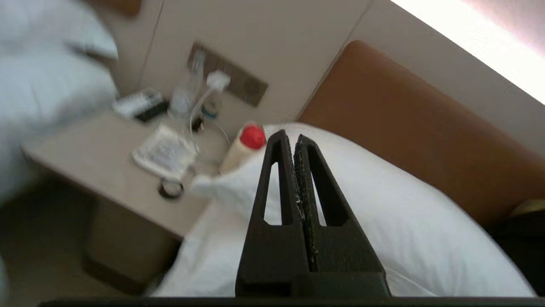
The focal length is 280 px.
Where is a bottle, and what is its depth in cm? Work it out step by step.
Location: (188, 88)
Edges: (177, 117), (201, 51)
Size in the image = √((201 − 177)² + (117 − 51)²) = 70 px
True size ≈ 23.5 cm
Distance = focal length × true size / size in the image = 280 × 23.5 / 70 = 94.0 cm
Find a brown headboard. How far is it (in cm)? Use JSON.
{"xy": [375, 105], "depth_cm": 84.7}
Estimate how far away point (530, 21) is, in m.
0.74
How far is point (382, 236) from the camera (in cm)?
54.6
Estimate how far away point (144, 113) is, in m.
0.89
